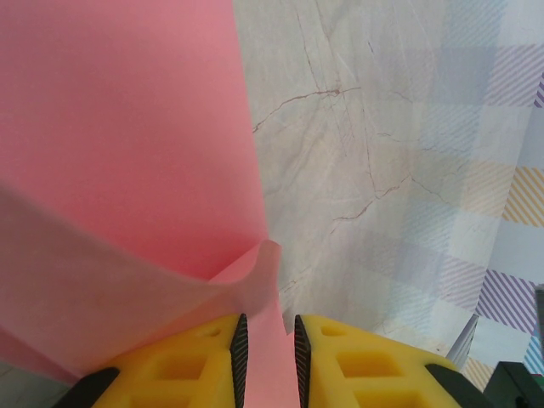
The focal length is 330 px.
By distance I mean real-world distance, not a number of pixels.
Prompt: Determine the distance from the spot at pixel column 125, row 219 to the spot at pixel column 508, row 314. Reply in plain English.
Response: That's roughly 26.0 inches.

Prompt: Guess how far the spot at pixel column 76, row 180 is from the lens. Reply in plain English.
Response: It's 2.2 inches away.

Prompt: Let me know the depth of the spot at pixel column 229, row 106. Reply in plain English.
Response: It's 2.9 inches away.

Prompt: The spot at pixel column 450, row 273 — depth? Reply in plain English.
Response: Its depth is about 11.9 inches.

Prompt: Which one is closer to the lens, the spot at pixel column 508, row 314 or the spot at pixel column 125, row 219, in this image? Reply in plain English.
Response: The spot at pixel column 125, row 219 is the nearer one.

